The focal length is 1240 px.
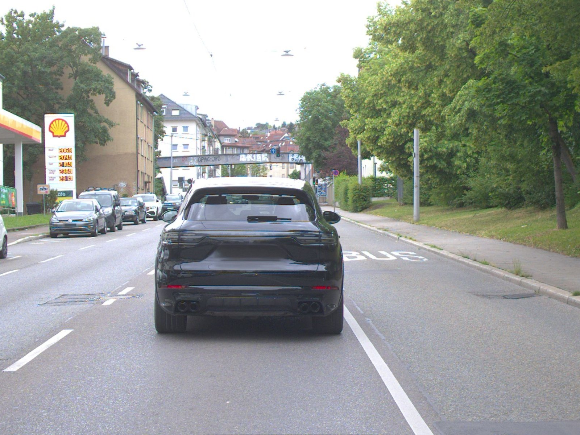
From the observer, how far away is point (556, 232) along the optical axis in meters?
31.3

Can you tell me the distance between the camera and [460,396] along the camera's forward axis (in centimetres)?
951

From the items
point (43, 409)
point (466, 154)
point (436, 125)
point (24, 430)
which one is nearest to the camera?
point (24, 430)

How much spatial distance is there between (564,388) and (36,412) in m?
4.13

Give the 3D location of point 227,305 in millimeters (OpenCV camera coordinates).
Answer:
(-596, 838, 11914)

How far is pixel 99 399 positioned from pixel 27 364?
2.03 meters

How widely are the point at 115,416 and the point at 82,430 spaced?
0.45 metres

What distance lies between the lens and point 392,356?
1150 cm

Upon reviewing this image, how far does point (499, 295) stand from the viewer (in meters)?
18.8

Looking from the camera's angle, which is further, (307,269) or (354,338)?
(354,338)

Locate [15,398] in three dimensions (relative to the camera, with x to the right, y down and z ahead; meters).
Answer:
(-2.00, 1.31, 9.04)

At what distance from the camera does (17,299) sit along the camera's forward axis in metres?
18.1

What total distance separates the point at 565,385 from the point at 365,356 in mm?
2288

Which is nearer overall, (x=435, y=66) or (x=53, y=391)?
(x=53, y=391)

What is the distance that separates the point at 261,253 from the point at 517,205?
35.0 metres

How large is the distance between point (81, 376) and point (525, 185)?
36788 mm

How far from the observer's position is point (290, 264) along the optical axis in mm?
11924

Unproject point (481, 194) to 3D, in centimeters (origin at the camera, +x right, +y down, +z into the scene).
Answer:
(812, -99, 5279)

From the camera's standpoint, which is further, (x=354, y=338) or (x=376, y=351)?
(x=354, y=338)

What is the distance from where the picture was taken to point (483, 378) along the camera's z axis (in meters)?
10.3

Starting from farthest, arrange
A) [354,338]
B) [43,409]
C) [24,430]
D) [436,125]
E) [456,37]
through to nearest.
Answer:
[436,125]
[456,37]
[354,338]
[43,409]
[24,430]

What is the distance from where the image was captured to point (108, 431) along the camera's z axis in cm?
795

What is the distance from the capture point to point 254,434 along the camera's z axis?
7893mm
